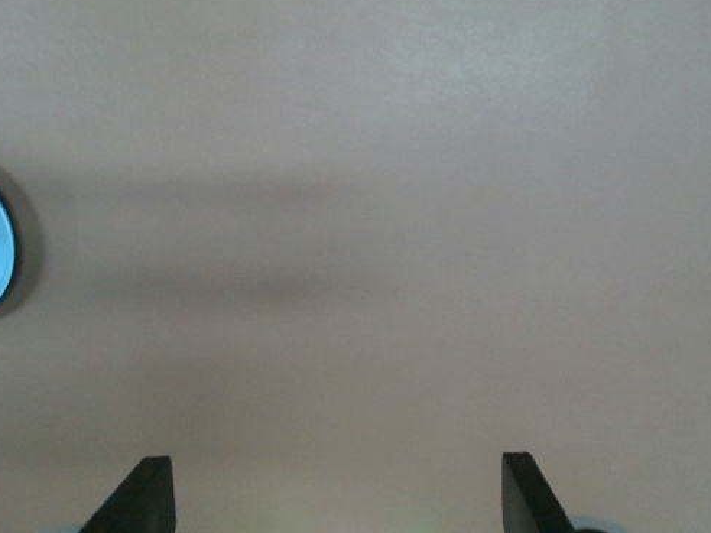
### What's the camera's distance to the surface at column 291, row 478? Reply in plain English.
From where the picture was taken, the surface at column 291, row 478 is about 0.667 metres away.

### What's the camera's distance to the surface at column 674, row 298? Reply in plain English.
From where the picture was taken, the surface at column 674, row 298 is about 0.595 metres away.

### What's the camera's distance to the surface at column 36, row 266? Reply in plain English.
From where the picture was taken, the surface at column 36, row 266 is about 0.607 metres away.

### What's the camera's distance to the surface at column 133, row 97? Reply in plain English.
From where the picture was taken, the surface at column 133, row 97 is about 0.556 metres away.

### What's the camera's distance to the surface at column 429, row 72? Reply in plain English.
From where the picture was taken, the surface at column 429, row 72 is about 0.540 metres away.

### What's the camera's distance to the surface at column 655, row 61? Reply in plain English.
From where the picture was taken, the surface at column 655, row 61 is about 0.530 metres away.

